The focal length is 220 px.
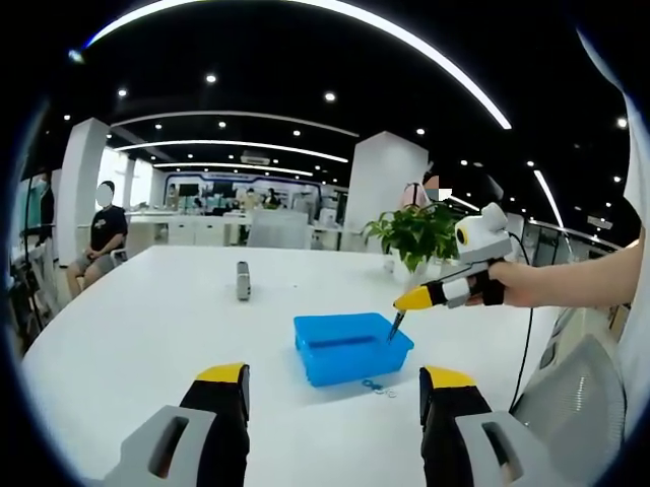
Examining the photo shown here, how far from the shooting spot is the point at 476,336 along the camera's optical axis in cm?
43.6

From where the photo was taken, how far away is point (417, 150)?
3279 mm

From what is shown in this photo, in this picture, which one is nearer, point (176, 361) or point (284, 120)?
point (176, 361)

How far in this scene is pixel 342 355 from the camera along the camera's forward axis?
0.341 m

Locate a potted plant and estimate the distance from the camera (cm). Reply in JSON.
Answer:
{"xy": [421, 233], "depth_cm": 69.0}

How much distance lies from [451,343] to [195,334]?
52.4cm

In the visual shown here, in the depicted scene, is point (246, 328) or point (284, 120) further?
point (284, 120)

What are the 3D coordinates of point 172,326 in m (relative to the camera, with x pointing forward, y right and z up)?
(0.311, -0.314, -0.120)

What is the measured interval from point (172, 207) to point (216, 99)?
2920mm

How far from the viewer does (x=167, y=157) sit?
4007 mm

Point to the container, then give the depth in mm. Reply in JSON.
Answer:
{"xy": [352, 348], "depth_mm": 365}

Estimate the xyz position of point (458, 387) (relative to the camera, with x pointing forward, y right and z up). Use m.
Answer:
(0.076, 0.058, -0.058)

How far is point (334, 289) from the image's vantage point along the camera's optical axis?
661 millimetres

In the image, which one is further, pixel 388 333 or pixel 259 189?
pixel 259 189

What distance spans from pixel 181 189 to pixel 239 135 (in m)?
1.922

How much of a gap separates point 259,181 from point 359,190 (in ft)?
8.823

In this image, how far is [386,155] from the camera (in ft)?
10.263

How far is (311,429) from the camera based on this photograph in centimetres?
18.9

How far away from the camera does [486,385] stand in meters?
0.261
